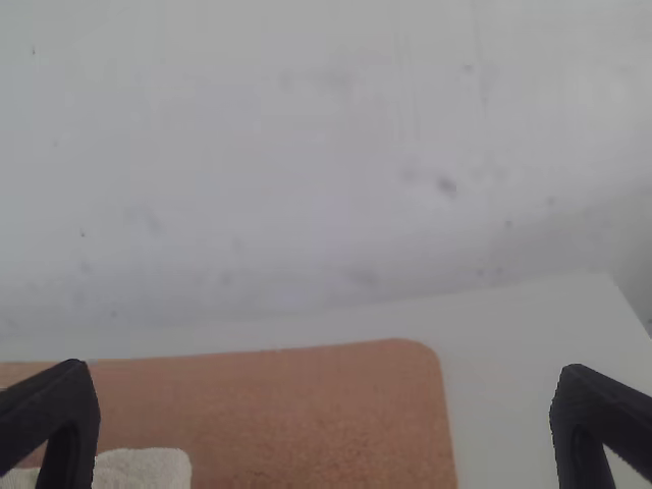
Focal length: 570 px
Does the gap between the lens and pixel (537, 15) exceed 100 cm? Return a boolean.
False
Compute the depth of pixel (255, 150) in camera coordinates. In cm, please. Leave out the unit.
76.4
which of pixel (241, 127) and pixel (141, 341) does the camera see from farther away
pixel (241, 127)
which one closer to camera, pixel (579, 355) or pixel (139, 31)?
pixel (579, 355)
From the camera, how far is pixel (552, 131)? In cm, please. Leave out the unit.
72.4
